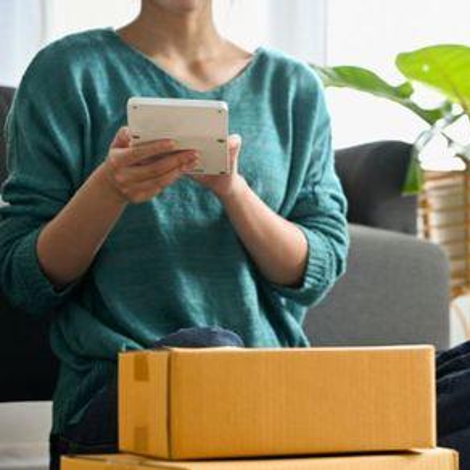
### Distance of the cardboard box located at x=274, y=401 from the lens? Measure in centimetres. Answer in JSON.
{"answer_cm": 221.5}

